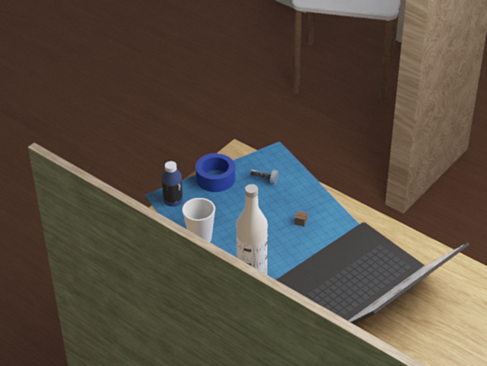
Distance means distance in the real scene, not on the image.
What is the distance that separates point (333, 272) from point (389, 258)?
6.16 inches

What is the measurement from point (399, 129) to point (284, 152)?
98.0cm

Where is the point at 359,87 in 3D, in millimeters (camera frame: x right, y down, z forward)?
(515, -423, 4906)

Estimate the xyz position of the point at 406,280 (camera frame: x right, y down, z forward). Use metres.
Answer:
(0.401, 0.240, 2.719)

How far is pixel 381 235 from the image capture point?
9.588 feet

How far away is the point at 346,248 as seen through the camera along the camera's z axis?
9.483 ft

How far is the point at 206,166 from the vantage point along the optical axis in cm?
312.1

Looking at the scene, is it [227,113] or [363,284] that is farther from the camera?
[227,113]

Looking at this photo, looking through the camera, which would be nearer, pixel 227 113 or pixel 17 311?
pixel 17 311

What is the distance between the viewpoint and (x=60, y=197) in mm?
2569

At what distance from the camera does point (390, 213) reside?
4.30 m

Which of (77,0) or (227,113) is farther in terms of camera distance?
(77,0)

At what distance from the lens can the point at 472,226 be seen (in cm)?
424.2

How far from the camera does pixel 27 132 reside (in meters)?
4.70

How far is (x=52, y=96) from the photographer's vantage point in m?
4.88

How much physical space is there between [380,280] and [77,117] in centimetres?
229.8

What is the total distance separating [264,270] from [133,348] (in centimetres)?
38.0
